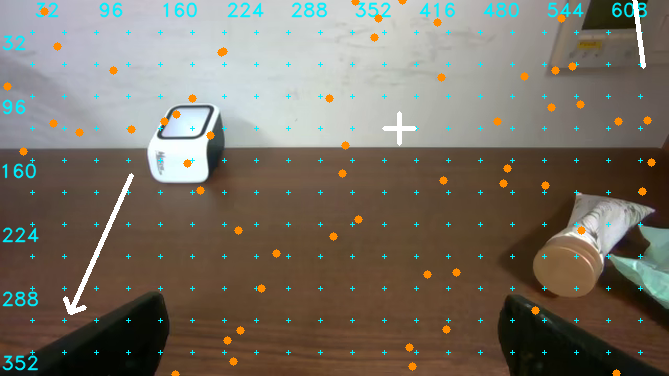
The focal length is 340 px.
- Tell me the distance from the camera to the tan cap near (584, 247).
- 28.8 centimeters
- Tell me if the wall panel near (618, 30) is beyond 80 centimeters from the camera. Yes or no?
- no
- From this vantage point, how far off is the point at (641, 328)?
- 28.2 centimeters
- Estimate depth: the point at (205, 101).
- 60.0 centimeters
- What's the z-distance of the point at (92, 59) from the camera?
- 57.0 centimeters
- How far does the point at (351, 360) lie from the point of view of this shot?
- 26.2 centimeters
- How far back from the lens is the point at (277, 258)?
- 36.6 centimeters
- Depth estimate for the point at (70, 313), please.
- 30.5 centimeters
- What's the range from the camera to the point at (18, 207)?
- 46.5 centimeters
